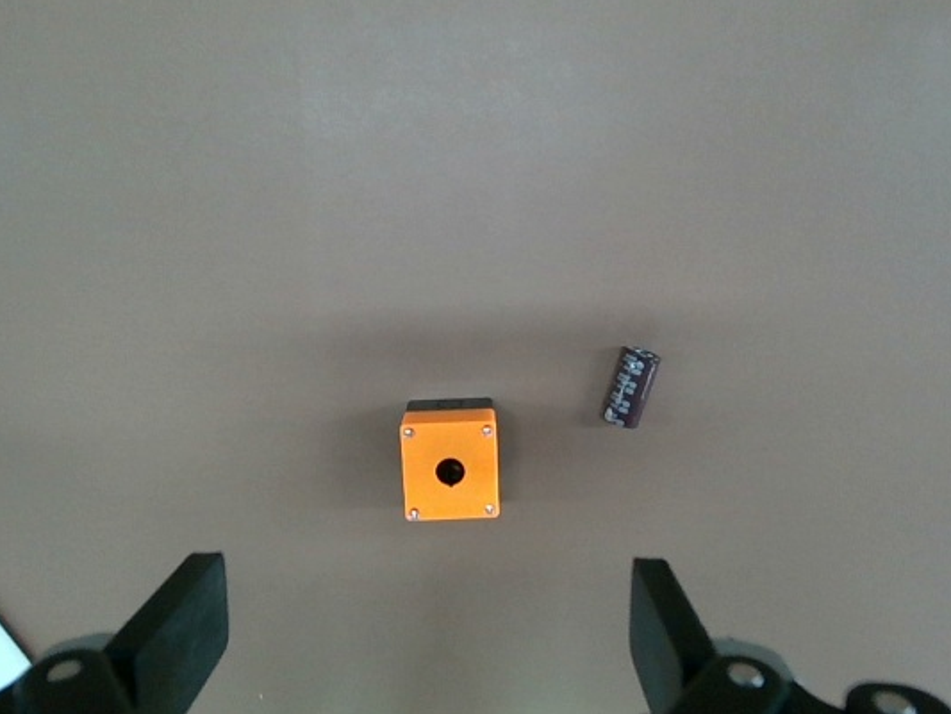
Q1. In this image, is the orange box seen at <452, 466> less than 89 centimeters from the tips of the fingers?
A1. yes

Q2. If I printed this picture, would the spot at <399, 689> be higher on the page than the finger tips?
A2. no

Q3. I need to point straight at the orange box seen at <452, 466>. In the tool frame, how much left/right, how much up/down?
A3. left by 0.8 centimeters, down by 9.5 centimeters

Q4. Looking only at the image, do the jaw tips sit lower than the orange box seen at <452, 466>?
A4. yes

